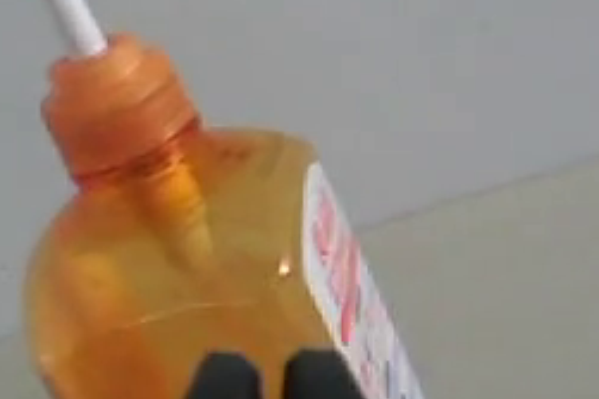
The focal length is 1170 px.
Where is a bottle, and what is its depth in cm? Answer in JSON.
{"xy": [201, 240], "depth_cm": 27.8}
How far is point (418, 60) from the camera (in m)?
0.67
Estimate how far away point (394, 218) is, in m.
0.71
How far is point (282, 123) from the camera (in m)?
0.69
